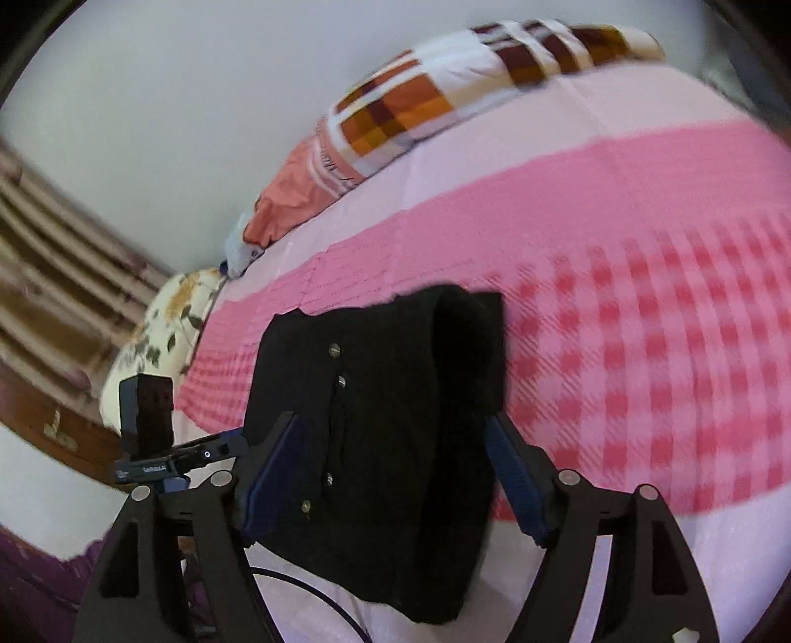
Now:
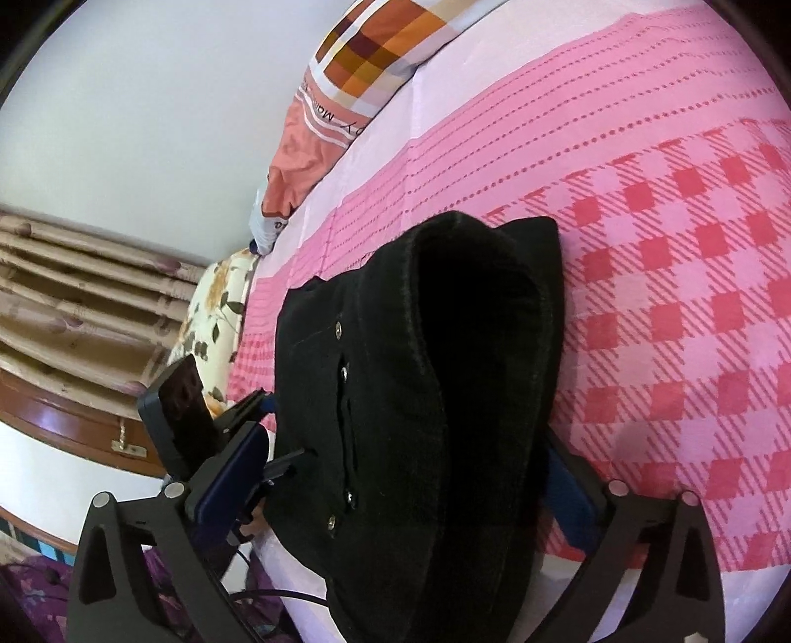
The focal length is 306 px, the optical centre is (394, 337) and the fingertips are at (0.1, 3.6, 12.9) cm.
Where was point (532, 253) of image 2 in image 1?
[492, 317]
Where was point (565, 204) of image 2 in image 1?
[514, 284]
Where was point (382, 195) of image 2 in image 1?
[369, 251]
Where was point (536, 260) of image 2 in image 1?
[493, 321]
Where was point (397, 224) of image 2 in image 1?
[381, 279]
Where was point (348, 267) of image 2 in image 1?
[329, 307]
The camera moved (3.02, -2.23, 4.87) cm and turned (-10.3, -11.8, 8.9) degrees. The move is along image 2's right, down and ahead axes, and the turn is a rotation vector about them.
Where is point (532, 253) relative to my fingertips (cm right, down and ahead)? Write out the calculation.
In image 1: (492, 317)
Lens distortion: too large to triangulate
Estimated depth ≈ 11.3 cm
Right of the camera ≈ 5.6 cm
Down from the camera ≈ -3.4 cm
Offset = (right, down, depth) − fingertips = (5.6, -3.4, 11.3) − (0.1, 3.6, 12.9) = (5.5, -7.0, -1.6) cm
If I closed now, would that point be between the fingertips? no
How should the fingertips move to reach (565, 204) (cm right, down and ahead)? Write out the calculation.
In image 1: (514, 284)
Lens distortion: too large to triangulate
Estimated depth ≈ 11.2 cm
Right of the camera ≈ 7.7 cm
Down from the camera ≈ -5.9 cm
Offset = (right, down, depth) − fingertips = (7.7, -5.9, 11.2) − (0.1, 3.6, 12.9) = (7.6, -9.5, -1.7) cm
If I closed now, would that point be between the fingertips? no
